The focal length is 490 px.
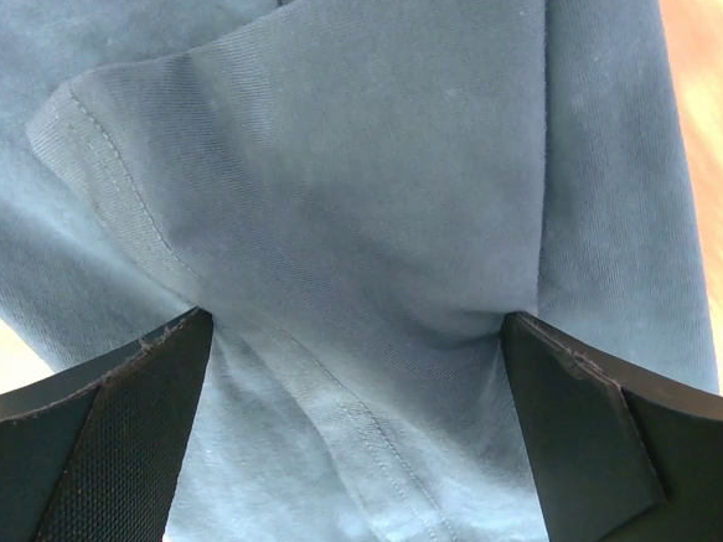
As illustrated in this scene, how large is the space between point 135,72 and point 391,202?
72mm

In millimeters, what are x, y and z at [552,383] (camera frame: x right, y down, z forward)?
(45, 26, 113)

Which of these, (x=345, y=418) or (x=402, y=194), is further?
(x=345, y=418)

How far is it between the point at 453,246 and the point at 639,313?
0.061 m

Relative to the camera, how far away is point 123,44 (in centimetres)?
12.0

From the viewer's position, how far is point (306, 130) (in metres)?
0.126

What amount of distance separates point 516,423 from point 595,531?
63mm

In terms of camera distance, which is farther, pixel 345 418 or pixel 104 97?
pixel 345 418

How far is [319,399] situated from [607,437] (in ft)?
0.302

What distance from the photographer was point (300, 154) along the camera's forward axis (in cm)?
12.9

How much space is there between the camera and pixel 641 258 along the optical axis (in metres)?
0.136

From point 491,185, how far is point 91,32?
0.108 m

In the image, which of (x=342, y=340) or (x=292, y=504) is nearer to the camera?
(x=342, y=340)

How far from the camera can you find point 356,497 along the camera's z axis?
17.3 cm

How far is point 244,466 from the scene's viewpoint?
0.161 m

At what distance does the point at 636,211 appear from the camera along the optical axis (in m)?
0.131

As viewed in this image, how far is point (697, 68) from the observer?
119mm

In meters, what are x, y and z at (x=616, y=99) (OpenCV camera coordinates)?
(0.065, -0.044, 0.122)

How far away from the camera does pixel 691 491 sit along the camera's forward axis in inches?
2.61

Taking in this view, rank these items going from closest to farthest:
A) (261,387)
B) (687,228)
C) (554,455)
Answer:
(554,455) → (687,228) → (261,387)

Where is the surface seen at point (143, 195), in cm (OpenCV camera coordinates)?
(-5.7, -2.0, 12.9)

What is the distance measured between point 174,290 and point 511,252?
98 mm

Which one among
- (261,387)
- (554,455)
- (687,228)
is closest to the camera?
(554,455)
